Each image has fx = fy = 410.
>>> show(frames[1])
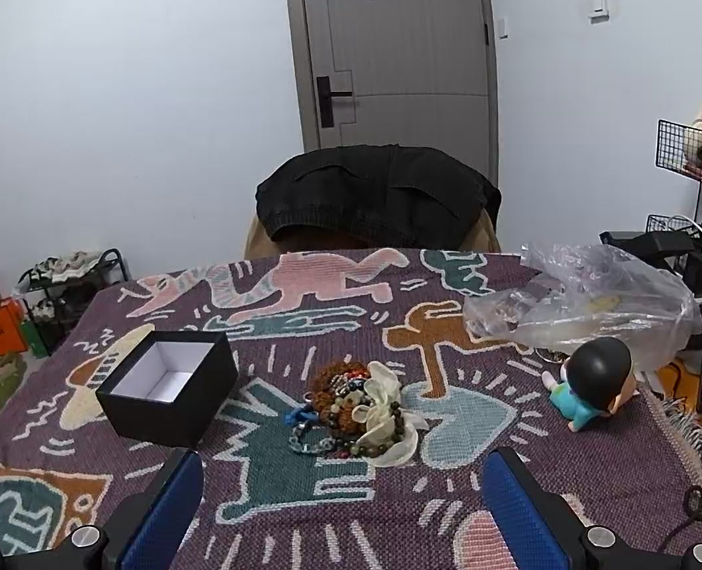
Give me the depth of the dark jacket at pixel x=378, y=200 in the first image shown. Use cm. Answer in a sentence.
The z-distance from the camera to the dark jacket at pixel x=378, y=200 in the first image shown is 81.5cm.

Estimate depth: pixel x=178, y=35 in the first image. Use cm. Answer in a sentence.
In camera coordinates, pixel x=178, y=35 in the first image has a depth of 146.3cm.

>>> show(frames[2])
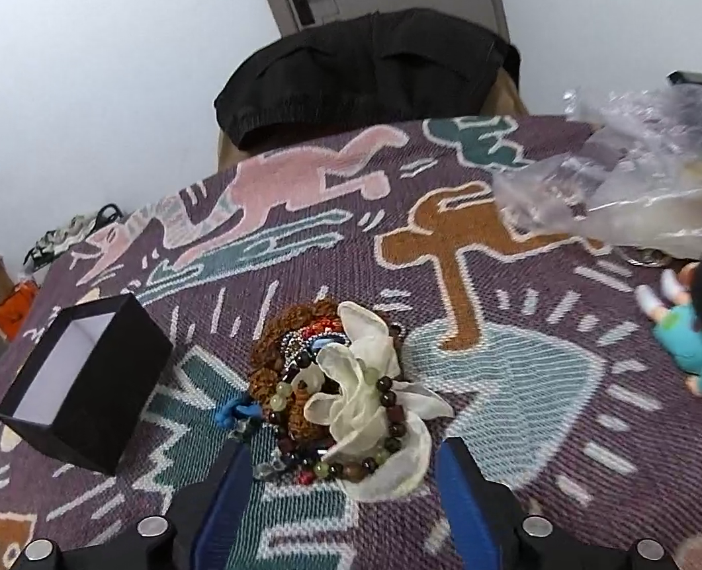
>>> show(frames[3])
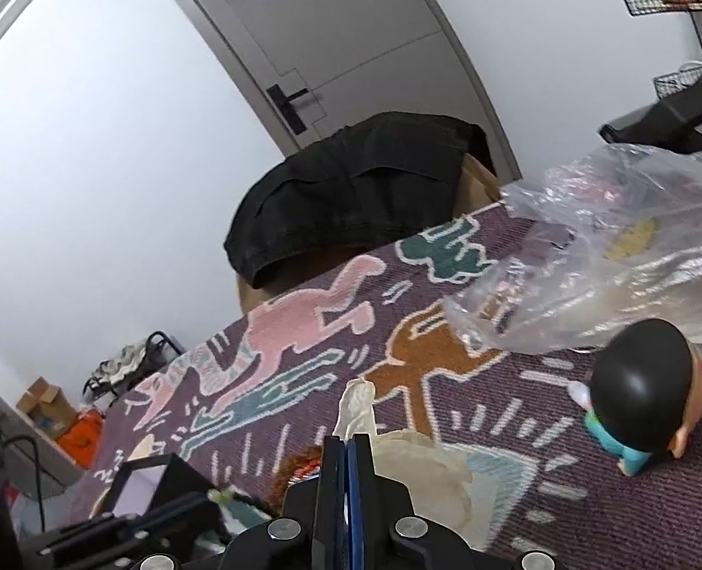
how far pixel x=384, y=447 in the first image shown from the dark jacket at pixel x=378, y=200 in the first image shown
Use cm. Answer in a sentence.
The direct distance between pixel x=384, y=447 in the first image shown and the dark jacket at pixel x=378, y=200 in the first image shown works out to 58.5cm.

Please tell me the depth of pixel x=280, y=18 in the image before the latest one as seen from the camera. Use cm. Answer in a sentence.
Relative to the camera, pixel x=280, y=18 in the image before the latest one sits at a depth of 132.3cm.

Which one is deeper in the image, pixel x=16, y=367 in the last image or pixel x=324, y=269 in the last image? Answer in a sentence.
Of pixel x=324, y=269 in the last image and pixel x=16, y=367 in the last image, the one sitting further away is pixel x=16, y=367 in the last image.

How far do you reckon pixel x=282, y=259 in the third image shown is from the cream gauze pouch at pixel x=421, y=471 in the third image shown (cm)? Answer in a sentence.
The distance separating pixel x=282, y=259 in the third image shown and the cream gauze pouch at pixel x=421, y=471 in the third image shown is roughly 61.5cm.

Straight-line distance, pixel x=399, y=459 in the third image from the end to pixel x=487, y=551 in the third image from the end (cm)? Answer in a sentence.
Between pixel x=399, y=459 in the third image from the end and pixel x=487, y=551 in the third image from the end, the distance is 10.8cm.

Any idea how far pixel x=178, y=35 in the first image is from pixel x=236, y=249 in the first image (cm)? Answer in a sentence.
Pixel x=178, y=35 in the first image and pixel x=236, y=249 in the first image sit about 109.9cm from each other.

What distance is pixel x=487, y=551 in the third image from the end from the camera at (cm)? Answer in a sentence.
Seen from the camera, pixel x=487, y=551 in the third image from the end lies at a depth of 22.3cm.

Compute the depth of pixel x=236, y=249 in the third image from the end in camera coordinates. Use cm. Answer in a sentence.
In camera coordinates, pixel x=236, y=249 in the third image from the end has a depth of 193.7cm.

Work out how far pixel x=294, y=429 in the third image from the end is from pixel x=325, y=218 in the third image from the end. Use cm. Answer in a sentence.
The direct distance between pixel x=294, y=429 in the third image from the end and pixel x=325, y=218 in the third image from the end works out to 52.9cm.

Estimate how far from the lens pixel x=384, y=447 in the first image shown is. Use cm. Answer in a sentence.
The distance between the lens and pixel x=384, y=447 in the first image shown is 31.7cm.

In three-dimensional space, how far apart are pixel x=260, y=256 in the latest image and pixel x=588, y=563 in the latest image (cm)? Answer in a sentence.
Measured in 3D, the distance from pixel x=260, y=256 in the latest image to pixel x=588, y=563 in the latest image is 65.2cm.

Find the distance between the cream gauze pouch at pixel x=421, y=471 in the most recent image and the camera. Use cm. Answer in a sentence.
The cream gauze pouch at pixel x=421, y=471 in the most recent image lies at roughly 13.4cm from the camera.

